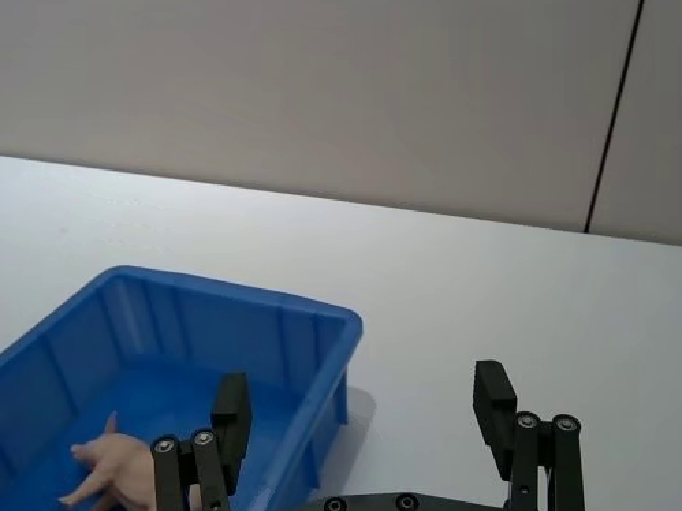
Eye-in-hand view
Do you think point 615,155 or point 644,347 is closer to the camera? Point 644,347
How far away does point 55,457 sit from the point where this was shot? 0.310 metres
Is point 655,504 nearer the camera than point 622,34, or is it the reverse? Point 655,504
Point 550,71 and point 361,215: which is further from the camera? Point 361,215
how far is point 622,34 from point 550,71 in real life 0.060 metres
